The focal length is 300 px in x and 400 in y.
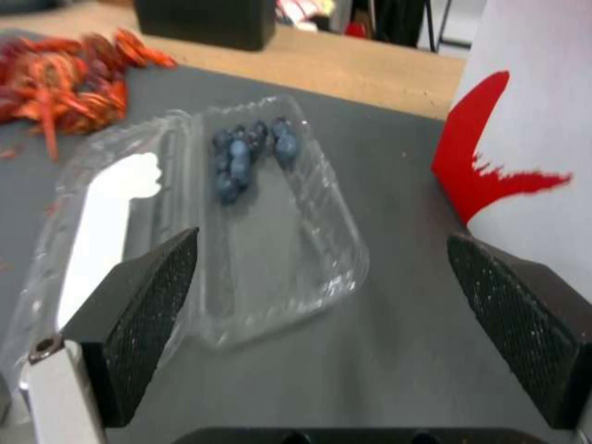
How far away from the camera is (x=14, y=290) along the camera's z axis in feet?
0.655

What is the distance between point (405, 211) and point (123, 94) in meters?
0.332

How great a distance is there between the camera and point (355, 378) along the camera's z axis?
176 millimetres

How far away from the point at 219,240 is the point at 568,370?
0.684 feet

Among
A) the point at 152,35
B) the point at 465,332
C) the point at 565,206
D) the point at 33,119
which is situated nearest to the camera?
the point at 565,206

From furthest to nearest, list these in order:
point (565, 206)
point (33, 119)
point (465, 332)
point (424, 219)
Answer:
point (33, 119) > point (424, 219) > point (465, 332) > point (565, 206)

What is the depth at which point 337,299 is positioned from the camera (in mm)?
209

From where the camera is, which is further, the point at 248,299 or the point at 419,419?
the point at 248,299

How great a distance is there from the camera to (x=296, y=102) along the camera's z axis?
38.9cm

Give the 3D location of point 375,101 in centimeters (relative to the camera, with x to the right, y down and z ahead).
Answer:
(10.6, -12.5, 40.8)

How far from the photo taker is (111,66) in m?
0.395

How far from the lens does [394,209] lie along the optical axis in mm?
270

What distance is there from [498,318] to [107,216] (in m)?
0.228

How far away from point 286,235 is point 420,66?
15.67 inches

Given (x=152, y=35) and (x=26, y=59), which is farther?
(x=152, y=35)

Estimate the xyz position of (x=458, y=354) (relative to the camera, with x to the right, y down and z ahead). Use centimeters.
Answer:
(10.2, 6.3, 18.9)

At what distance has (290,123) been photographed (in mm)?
356

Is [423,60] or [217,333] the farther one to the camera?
[423,60]

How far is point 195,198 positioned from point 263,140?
8.4cm

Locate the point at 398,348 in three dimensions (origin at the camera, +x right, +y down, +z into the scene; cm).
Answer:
(6.4, 5.9, 18.9)

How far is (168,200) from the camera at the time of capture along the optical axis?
261 millimetres

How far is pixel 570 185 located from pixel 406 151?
18.6 cm

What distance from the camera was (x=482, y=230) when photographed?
22.3 centimetres
